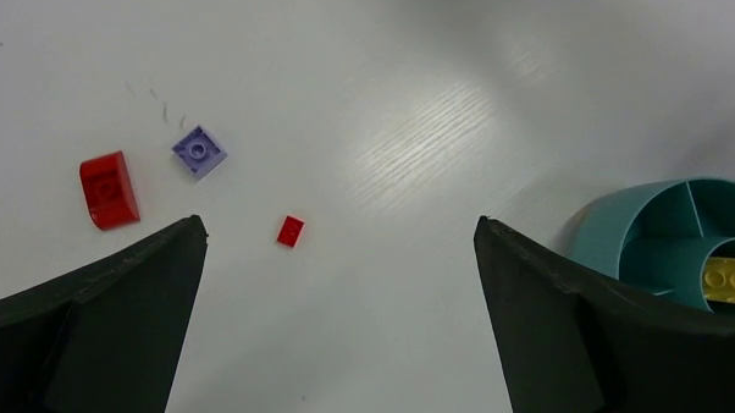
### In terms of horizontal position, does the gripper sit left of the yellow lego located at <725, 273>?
yep

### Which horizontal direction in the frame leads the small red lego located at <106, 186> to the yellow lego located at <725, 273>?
right

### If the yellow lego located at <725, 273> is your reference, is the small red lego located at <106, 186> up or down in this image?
up

